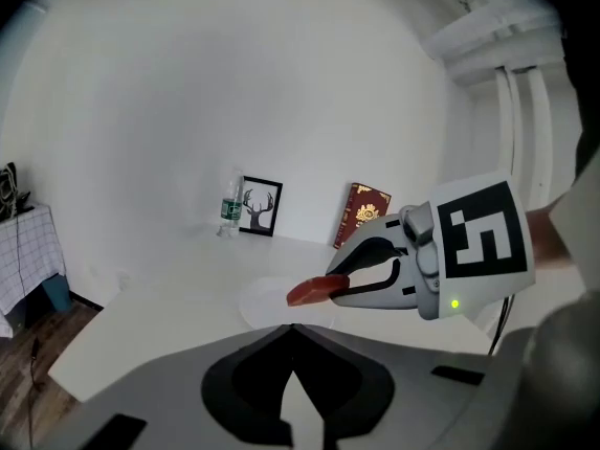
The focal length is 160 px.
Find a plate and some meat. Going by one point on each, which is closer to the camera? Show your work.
Plate: pixel (261, 302), depth ≈ 25.6 cm
Meat: pixel (314, 287), depth ≈ 16.4 cm
Comparison: 16.4 < 25.6
Closer: meat
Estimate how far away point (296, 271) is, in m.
0.386
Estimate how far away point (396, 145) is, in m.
0.548
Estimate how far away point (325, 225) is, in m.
0.636
